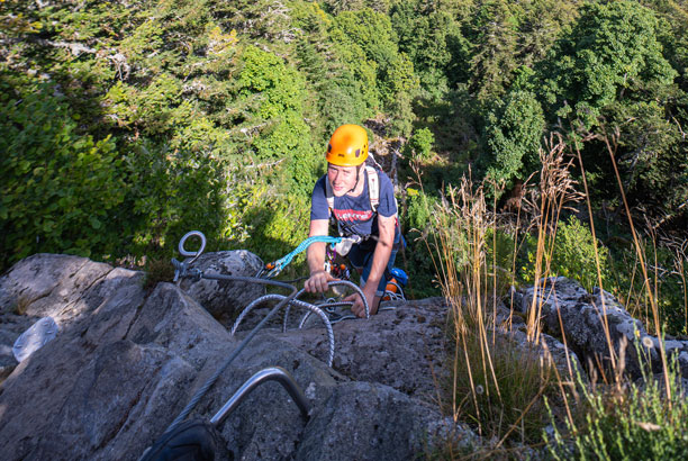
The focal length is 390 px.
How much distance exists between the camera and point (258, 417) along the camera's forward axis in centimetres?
200

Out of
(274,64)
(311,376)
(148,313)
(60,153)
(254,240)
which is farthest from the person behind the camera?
(274,64)

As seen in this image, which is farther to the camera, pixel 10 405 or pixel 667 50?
pixel 667 50

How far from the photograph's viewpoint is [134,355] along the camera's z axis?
226 centimetres

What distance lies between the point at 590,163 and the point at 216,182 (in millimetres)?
30302

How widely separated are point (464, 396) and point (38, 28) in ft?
35.3

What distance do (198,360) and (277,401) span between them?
0.87 meters

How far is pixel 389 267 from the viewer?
4.84 m

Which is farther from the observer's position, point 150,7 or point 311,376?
point 150,7

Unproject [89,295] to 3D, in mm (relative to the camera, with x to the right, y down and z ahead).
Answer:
(-2605, 661, 4035)

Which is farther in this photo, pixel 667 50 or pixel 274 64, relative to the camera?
pixel 667 50

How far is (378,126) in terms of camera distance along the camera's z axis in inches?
2095

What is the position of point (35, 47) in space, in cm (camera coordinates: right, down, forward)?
(-699, -414, 893)

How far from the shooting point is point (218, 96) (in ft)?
73.6

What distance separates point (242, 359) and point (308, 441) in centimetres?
68

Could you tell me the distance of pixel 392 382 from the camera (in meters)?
2.86

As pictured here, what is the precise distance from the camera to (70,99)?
8.93 metres

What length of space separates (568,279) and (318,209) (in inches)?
118

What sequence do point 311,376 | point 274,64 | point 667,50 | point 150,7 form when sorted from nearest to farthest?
point 311,376, point 150,7, point 274,64, point 667,50

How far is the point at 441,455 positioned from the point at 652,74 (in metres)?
41.9

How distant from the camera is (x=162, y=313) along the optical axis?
310 cm

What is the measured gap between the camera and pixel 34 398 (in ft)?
8.29

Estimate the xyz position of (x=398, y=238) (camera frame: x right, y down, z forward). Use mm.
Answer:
(640, 99, 4633)
